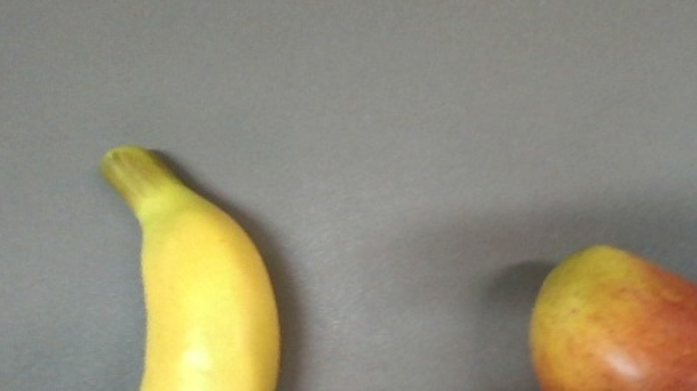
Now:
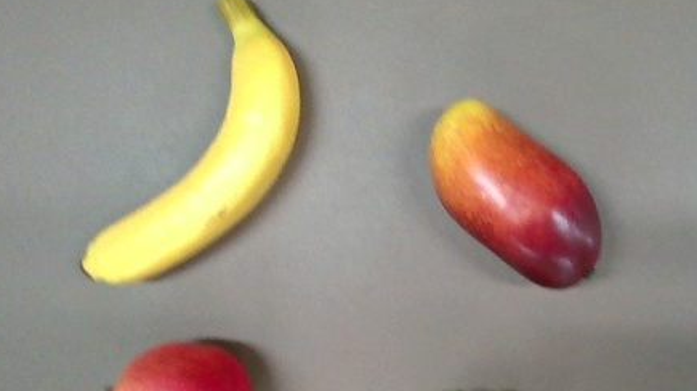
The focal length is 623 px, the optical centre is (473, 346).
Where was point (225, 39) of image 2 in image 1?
[125, 229]
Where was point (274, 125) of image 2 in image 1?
[237, 366]
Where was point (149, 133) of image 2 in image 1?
out of view
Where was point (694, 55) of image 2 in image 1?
out of view
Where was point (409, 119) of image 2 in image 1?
[469, 294]
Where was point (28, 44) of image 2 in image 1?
out of view
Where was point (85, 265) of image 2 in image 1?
out of view
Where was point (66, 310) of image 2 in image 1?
out of view
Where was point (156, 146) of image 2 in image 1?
out of view
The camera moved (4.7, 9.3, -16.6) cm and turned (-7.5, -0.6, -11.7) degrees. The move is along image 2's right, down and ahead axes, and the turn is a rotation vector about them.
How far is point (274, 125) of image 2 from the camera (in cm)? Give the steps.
Same point in image 1: (237, 366)
Lens distortion: small
Corrected for the turn = (237, 366) rotated by (7.5, 0.6, 11.7) degrees = (251, 237)
Disparity in y = 237 - 125 = 112 px
Pixels from centre = 237 - 346 = -109 px
Depth = (focal length × move down - pixels from centre × move ahead) / disparity = (623 × 9.3 - (-109) × (-16.6)) / 112 = (5793.9 - 1809.4) / 112 = 3984.5 / 112 = 35.6 cm
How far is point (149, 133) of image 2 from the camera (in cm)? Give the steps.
Same point in image 1: out of view, so can't triangulate
Estimated depth ≈ 38.6 cm
